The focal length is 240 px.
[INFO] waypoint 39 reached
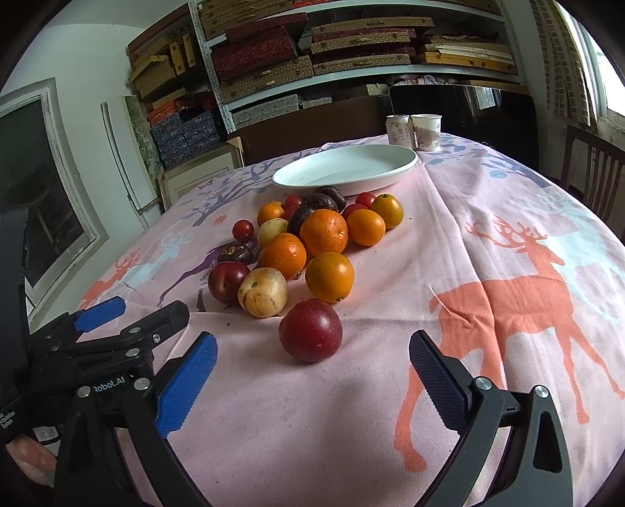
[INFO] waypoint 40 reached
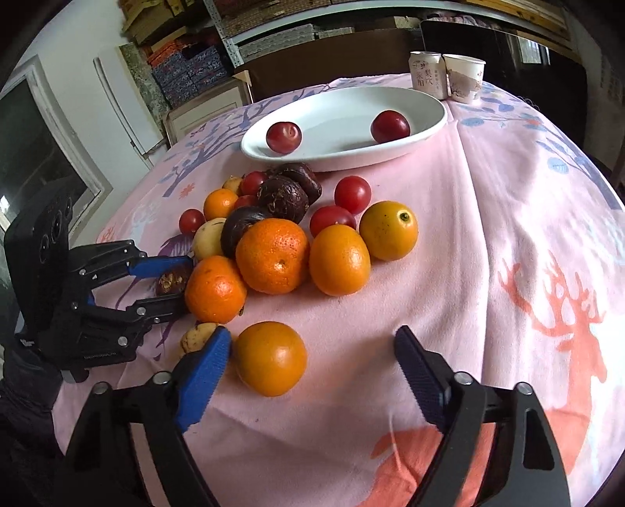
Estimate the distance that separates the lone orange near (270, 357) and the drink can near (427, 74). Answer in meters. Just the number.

0.440

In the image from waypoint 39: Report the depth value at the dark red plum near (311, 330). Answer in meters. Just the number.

0.131

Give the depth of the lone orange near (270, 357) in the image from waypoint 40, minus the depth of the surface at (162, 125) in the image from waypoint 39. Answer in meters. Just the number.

-1.113

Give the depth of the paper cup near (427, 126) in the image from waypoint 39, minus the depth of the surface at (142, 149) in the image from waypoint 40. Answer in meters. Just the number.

-0.654

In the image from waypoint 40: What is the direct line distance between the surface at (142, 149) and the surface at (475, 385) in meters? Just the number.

1.693

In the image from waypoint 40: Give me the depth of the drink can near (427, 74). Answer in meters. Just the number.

0.265

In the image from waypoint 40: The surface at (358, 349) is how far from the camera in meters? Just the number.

0.122

